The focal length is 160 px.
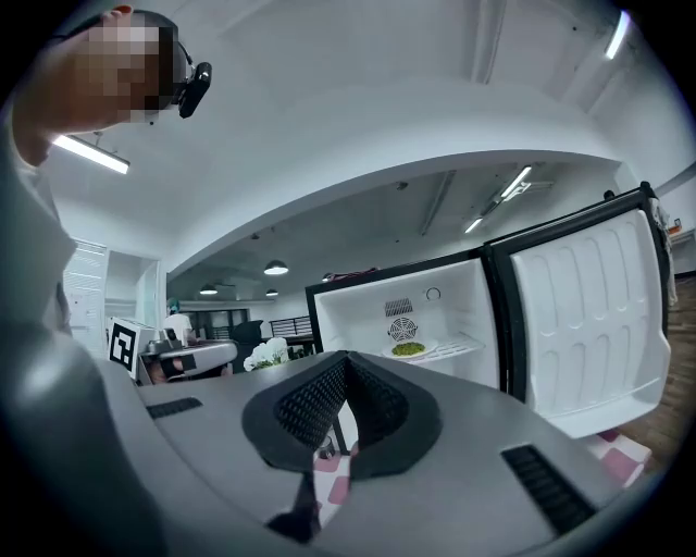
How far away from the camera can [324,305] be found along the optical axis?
38.4 centimetres

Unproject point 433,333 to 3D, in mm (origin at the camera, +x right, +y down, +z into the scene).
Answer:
(272, 189, 479)

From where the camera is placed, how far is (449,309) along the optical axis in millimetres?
469

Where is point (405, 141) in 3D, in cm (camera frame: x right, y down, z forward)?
(49.6, -117.2, 117.8)

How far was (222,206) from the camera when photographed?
168.3cm

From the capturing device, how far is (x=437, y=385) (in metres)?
0.062

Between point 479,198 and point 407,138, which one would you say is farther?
point 479,198

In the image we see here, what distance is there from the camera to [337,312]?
460mm

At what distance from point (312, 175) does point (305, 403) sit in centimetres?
164.8

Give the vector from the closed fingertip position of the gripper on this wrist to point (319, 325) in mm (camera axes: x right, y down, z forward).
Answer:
(-60, 62, 252)

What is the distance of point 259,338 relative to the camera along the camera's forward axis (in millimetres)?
1008

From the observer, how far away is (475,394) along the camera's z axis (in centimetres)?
5.0

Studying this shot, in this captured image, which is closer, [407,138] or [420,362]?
[420,362]

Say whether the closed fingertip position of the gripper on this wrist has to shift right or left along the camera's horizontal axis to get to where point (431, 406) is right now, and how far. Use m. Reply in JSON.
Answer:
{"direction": "right", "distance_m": 0.038}

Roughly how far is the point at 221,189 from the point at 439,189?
379.7 cm

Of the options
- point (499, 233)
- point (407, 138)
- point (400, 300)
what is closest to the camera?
point (400, 300)

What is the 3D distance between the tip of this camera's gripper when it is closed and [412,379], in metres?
0.053

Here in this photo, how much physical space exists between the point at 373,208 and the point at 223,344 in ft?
11.345

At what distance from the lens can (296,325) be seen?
589.3 cm

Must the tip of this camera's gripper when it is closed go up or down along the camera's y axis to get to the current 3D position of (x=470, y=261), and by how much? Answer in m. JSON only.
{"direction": "up", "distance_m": 0.081}

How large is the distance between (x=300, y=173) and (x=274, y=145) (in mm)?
758

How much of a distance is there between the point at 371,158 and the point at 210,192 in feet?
7.043

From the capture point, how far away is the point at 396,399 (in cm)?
6.2

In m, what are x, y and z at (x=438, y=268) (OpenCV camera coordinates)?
(0.185, -0.014, 0.314)

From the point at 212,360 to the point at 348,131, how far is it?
1.970m

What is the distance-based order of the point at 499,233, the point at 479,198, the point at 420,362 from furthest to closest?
the point at 499,233, the point at 479,198, the point at 420,362

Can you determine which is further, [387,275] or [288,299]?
[288,299]
